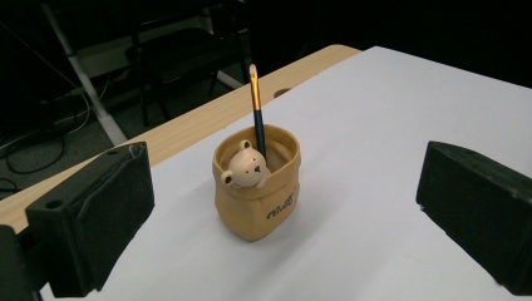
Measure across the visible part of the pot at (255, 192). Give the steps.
Real size ≈ 7.5 cm
Edges: (215, 182), (299, 182)
Apparent size = 299 − 215 = 84 px
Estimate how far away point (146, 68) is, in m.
1.05
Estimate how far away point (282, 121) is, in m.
0.39
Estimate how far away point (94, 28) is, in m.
1.32
